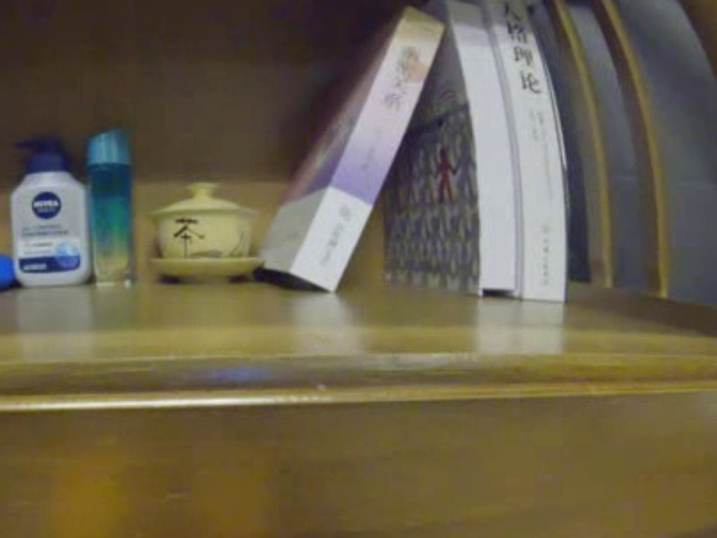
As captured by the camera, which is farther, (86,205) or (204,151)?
(204,151)

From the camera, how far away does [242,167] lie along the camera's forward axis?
1.563ft

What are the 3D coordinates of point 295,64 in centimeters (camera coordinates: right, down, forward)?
(-3.9, -21.4, 49.0)

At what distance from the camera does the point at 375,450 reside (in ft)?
0.385

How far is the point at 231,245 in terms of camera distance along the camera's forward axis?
399mm

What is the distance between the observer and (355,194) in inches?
13.35

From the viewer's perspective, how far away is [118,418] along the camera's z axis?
102 millimetres

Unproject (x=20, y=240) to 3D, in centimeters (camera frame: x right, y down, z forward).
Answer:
(-25.1, -3.6, 38.4)

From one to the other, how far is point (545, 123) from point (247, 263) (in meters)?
0.249

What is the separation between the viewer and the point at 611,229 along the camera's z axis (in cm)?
33.8

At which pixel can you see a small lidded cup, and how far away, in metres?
(206, 229), 0.389 metres

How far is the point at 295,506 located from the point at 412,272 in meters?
0.346

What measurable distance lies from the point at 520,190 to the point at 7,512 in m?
0.350

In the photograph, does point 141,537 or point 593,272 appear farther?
point 593,272

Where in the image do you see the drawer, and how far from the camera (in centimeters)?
(137,528), 10.2 centimeters

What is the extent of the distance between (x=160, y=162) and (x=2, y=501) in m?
0.405

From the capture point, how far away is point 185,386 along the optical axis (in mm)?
111

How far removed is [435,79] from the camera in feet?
1.289

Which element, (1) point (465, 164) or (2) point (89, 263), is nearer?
(1) point (465, 164)

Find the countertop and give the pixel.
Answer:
(174,341)
